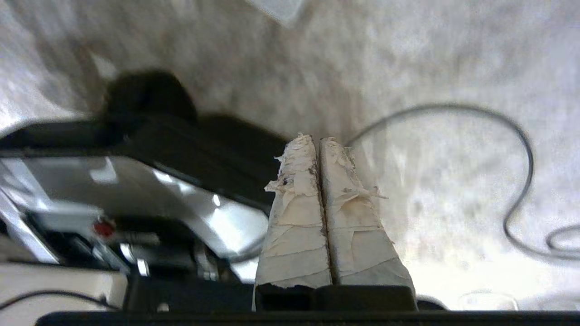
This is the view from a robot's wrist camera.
The surface at (x=373, y=104) appears at a camera distance of 46 cm.
The distance separating the surface at (x=373, y=104) and the surface at (x=546, y=216) is roughly 42 cm.
The depth of the surface at (x=514, y=181) is 52 cm.
The surface at (x=146, y=13) and the surface at (x=138, y=122) sit about 21 cm from each other.
